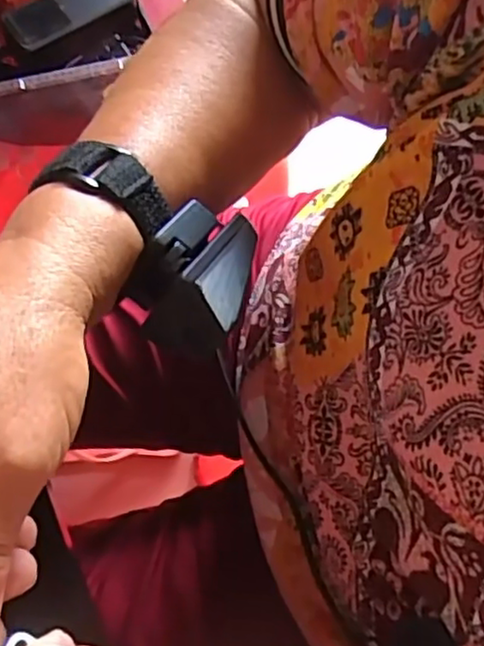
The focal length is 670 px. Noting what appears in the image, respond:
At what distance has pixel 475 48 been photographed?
0.23m

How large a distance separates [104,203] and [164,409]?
0.27 metres

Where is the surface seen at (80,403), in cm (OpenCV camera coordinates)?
(-5.0, 2.5, 20.7)

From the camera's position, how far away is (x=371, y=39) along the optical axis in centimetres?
25.1

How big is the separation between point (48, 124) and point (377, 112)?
1.305 ft

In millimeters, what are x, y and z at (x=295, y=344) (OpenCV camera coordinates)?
(26, 10, 329)

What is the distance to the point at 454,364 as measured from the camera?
0.23 m

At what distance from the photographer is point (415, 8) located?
0.23 meters

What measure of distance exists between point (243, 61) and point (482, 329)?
0.16 meters

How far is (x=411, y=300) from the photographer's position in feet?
0.77

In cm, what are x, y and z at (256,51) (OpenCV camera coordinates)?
(0.6, -12.3, 30.0)

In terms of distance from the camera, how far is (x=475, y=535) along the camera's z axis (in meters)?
0.22

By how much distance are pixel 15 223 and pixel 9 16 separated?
0.48m

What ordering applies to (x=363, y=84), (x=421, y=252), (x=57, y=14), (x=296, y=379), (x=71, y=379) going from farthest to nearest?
(x=57, y=14), (x=296, y=379), (x=363, y=84), (x=421, y=252), (x=71, y=379)

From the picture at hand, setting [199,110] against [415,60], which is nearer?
[415,60]

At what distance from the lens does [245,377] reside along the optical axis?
1.347 feet

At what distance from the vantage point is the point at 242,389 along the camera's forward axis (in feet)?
1.34

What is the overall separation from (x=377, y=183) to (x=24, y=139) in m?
0.45

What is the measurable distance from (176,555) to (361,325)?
0.900ft

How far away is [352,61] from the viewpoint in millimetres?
270

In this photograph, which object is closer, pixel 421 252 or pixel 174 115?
pixel 421 252

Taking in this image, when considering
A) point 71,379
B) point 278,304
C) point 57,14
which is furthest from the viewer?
point 57,14

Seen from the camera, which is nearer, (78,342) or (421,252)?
(78,342)
